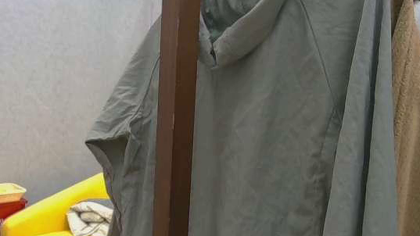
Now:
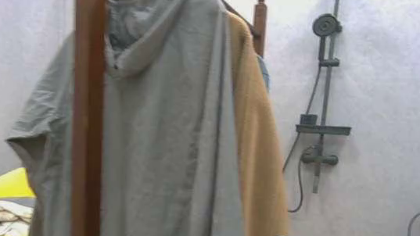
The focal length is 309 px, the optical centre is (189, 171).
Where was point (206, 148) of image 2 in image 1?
[346, 160]
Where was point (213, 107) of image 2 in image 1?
[360, 99]
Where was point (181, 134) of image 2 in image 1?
[299, 138]
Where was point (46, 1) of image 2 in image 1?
[135, 8]
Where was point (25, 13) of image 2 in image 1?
[116, 21]
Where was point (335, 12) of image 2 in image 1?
out of view
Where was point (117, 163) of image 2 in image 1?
[209, 174]
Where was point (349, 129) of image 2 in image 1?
out of view
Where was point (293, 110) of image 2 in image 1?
hidden
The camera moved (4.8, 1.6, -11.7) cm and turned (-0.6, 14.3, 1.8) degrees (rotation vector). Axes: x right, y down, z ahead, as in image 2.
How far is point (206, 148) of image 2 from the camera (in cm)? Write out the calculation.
In image 1: (346, 160)
Lens distortion: small
Without the rotation = (346, 160) rotated by (0.6, -14.3, -1.8) degrees = (258, 154)
Disparity in x = 258 − 206 = 52 px
Pixels from centre = 258 − 189 = 69 px
Depth = (focal length × move right − pixels from centre × move ahead) / disparity = (309 × 4.8 − 69 × (-11.7)) / 52 = (1483.2 − (-807.3)) / 52 = 2290.5 / 52 = 44.0 cm
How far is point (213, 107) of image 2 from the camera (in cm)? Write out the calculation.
In image 1: (360, 99)
Lens distortion: small
Without the rotation = (360, 99) rotated by (0.6, -14.3, -1.8) degrees = (268, 99)
Disparity in x = 268 − 213 = 55 px
Pixels from centre = 268 − 189 = 79 px
Depth = (focal length × move right − pixels from centre × move ahead) / disparity = (309 × 4.8 − 79 × (-11.7)) / 55 = (1483.2 − (-924.3)) / 55 = 2407.5 / 55 = 43.8 cm
